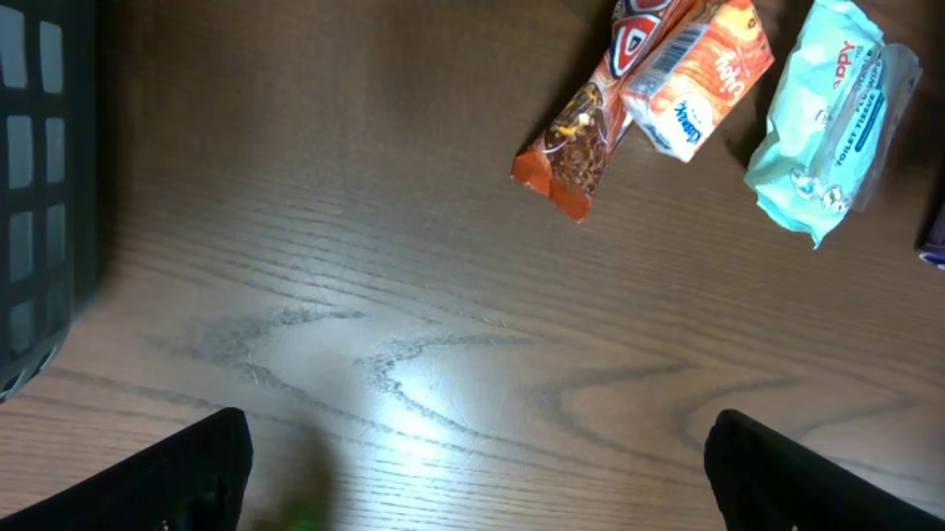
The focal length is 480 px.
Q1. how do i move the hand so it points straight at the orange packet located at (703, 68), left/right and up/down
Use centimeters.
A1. right by 11.2 centimeters; up by 5.7 centimeters

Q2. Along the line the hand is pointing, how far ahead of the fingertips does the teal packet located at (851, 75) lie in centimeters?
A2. 20.1 centimeters

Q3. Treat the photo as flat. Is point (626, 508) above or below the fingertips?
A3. below

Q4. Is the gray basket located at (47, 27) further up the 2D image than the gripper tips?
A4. yes

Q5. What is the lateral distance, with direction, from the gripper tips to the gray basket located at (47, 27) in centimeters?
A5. left by 17.3 centimeters

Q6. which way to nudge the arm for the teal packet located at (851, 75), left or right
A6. right

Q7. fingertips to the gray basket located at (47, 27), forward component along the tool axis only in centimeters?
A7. 14.4 centimeters

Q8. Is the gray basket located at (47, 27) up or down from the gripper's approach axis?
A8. up

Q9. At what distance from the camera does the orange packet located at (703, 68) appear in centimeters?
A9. 23.3 centimeters

